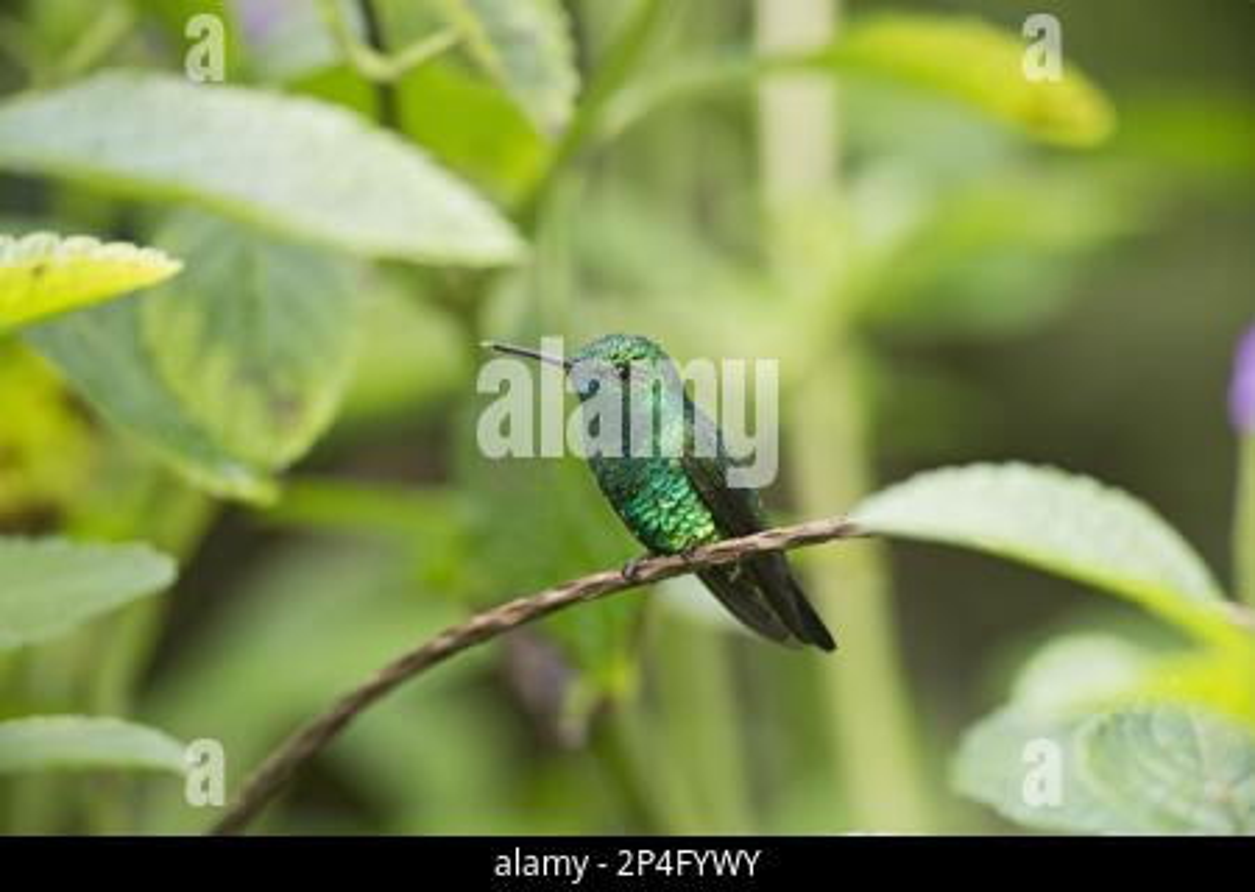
Q: Tell me how wide the thin brown branch is. [mm] No need to be exact. Digits only.
A: 4
Q: Estimate depth: the hummingbird at <679, 480>. [mm] No need to be exact. Digits only.
A: 535
Q: Is the hummingbird at <679, 480> more than 10 millimeters wide, edge to edge? Write 1 for yes and 0 for no.
A: 1
